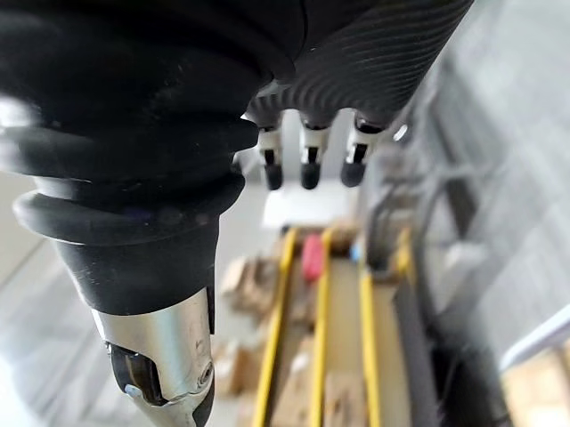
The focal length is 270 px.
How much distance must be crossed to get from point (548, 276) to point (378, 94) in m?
1.220

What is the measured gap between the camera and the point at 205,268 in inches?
2.89

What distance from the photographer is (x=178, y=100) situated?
1.86 inches

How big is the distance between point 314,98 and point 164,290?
0.074 meters

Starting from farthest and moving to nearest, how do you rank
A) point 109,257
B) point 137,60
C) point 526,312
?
point 526,312 → point 109,257 → point 137,60

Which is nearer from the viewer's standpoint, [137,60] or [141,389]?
[137,60]

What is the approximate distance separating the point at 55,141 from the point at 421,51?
3.31 inches

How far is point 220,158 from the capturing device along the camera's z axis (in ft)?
0.201

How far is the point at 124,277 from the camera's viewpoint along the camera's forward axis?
6.3cm

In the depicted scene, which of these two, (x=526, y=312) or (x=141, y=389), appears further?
(x=526, y=312)

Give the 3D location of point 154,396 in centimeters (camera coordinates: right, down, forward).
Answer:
(-3.6, 4.9, 7.8)

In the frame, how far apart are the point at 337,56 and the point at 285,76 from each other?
19 mm

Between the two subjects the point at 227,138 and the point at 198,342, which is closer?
the point at 227,138

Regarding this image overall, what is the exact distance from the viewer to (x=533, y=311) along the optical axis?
3.197 ft

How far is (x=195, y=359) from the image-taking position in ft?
0.267

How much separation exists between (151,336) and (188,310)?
11 millimetres

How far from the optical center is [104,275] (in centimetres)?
6.2

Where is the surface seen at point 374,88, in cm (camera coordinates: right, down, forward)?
(2.9, -4.2, 8.4)

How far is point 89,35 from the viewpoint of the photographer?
0.035 meters

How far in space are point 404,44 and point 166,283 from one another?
0.084m

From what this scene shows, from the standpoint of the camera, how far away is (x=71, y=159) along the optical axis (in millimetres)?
45

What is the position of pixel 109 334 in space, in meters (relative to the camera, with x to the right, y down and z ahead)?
(-0.046, 0.029, 0.073)

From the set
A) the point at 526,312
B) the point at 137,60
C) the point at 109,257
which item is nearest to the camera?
the point at 137,60
